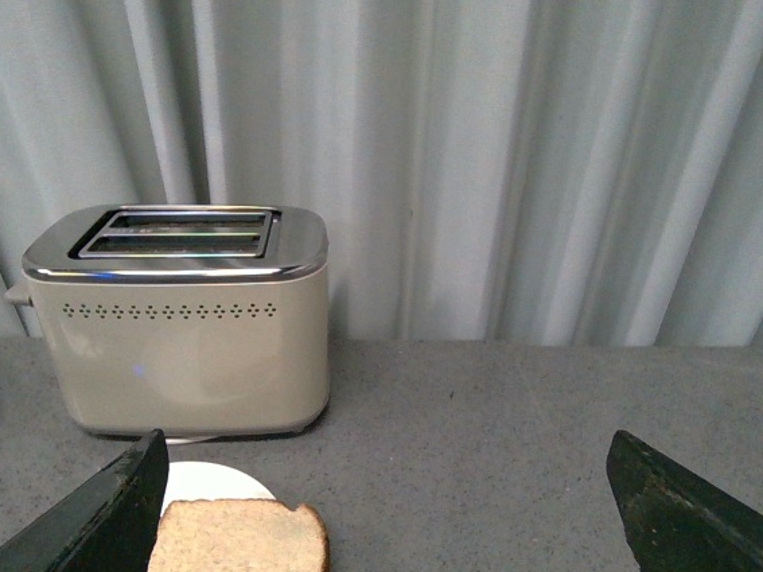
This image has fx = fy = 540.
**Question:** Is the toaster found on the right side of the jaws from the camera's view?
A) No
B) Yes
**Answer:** A

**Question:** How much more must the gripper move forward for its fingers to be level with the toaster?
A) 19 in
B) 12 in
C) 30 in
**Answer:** B

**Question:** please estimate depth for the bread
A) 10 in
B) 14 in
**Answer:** B

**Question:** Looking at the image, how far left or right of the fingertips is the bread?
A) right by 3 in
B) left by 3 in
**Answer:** B

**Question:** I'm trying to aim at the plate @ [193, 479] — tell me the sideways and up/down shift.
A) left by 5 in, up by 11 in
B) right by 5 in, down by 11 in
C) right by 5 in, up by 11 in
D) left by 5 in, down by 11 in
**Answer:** D

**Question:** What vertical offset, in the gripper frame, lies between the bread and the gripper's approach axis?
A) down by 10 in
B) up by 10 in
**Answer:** A

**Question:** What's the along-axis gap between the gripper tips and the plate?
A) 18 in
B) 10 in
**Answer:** B

